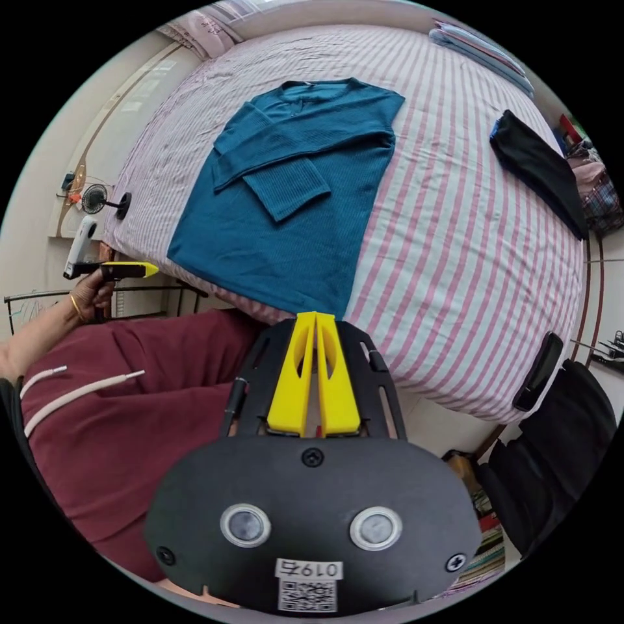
camera-to-pixel column 352, row 155 distance:
34.6 centimetres
pixel column 313, row 282 camera depth:
40.4 centimetres
pixel column 383, row 164 camera depth:
32.2 centimetres
spatial distance pixel column 313, row 282 to pixel column 407, row 396:
113.6 centimetres
pixel column 279, row 251 distance to camera:
42.4 centimetres
sensor-to-pixel column 407, row 396 distance:
109.9 centimetres
camera depth of pixel column 398, row 250:
35.4 centimetres
est. distance pixel column 383, row 164 to pixel column 279, row 251:
33.2 centimetres
